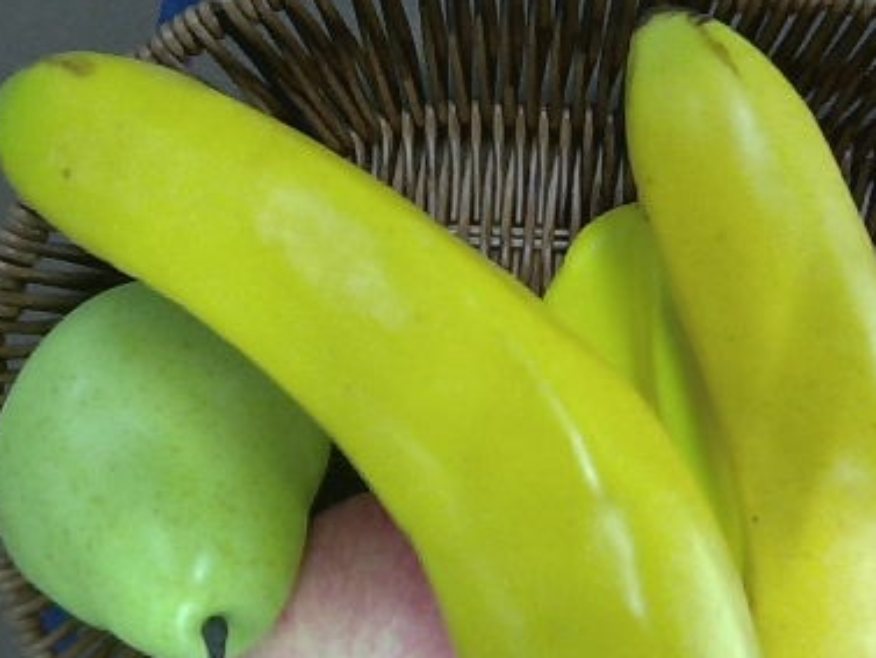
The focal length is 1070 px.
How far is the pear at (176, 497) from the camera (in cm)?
22.5
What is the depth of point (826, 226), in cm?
19.6
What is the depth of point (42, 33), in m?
0.279
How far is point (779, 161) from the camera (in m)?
0.197
